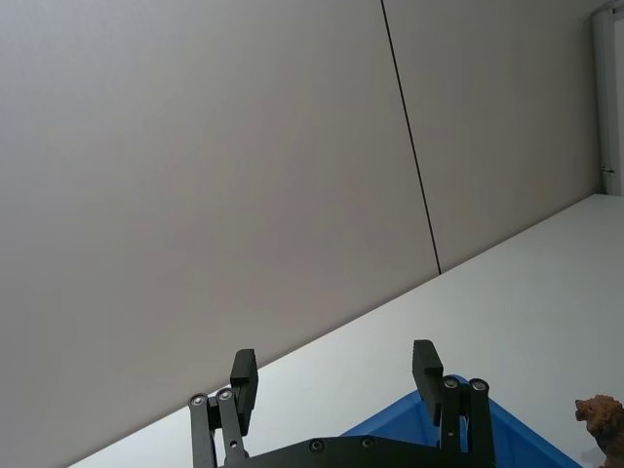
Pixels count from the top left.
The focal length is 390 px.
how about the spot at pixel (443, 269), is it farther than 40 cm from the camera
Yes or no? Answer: yes
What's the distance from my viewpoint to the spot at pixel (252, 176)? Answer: about 52.3 cm
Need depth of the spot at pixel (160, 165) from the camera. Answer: about 47.5 cm
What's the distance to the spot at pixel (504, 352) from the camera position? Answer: about 46.9 cm
